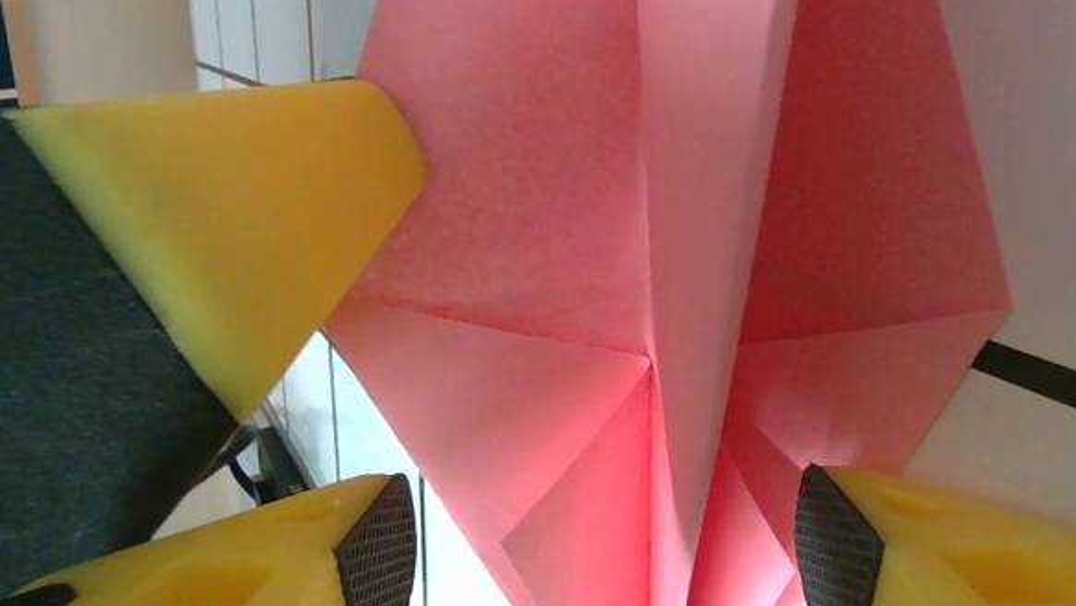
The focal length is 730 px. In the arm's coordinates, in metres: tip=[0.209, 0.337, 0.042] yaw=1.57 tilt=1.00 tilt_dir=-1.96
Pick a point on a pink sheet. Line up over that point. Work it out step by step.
Pink sheet: at (731, 294)
Where the gripper would land: (746, 457)
Error right in the picture: about 0.015 m (measured parallel to the ground, though from here the point appears left of the landing spot)
Error up in the picture: about 0.030 m
Picture right, in the arm's axes = (cos(yaw), sin(yaw)) = (cos(1.57), sin(1.57)) = (0.001, 1.000)
Picture up, in the arm's axes = (-sin(yaw), cos(yaw)) = (-1.000, 0.001)
Move = error right * picture right + error up * picture up = 0.015 * (0.001, 1.000) + 0.030 * (-1.000, 0.001) = (-0.030, 0.015) m
Goal = tip + move = (0.209, 0.337) + (-0.030, 0.015) = (0.179, 0.352) m
Distance to move = sqrt((-0.030)^2 + 0.015^2) = 0.034 m
Lined up already (within 0.02 m)? 0.034 >= 0.02, so no
